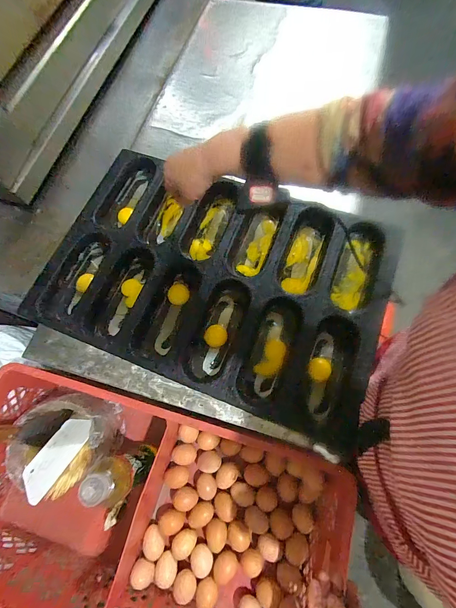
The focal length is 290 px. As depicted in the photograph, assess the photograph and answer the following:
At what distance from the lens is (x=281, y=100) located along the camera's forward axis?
0.878 meters

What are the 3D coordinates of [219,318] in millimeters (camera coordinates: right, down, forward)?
(-15, 25, 525)

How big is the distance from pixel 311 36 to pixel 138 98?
1.769 ft

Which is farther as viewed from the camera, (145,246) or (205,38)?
(205,38)

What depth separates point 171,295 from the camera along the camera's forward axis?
553 millimetres

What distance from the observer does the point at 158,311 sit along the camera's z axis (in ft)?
1.794

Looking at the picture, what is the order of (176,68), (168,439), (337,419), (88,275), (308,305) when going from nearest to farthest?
(337,419) < (308,305) < (88,275) < (168,439) < (176,68)

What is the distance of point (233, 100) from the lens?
2.470 ft

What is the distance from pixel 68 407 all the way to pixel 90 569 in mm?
304

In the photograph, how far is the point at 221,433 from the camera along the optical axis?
1.619 feet

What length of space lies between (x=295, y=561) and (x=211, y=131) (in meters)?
0.932

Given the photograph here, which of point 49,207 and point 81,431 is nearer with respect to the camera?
point 81,431

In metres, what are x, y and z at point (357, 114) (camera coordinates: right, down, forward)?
(0.132, -0.193, 0.291)

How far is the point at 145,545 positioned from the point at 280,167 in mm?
708

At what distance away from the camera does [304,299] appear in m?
0.508

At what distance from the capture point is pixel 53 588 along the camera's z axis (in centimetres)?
50.1

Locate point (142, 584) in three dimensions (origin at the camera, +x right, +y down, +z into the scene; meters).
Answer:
(-0.156, 0.513, 0.543)

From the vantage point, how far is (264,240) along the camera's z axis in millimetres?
574

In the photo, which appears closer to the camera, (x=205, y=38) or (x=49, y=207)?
(x=49, y=207)

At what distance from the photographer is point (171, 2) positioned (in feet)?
2.903

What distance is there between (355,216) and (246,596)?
0.739 metres

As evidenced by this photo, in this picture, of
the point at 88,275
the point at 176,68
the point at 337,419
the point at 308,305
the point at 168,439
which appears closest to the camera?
the point at 337,419

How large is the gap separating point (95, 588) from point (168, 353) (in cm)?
42.7
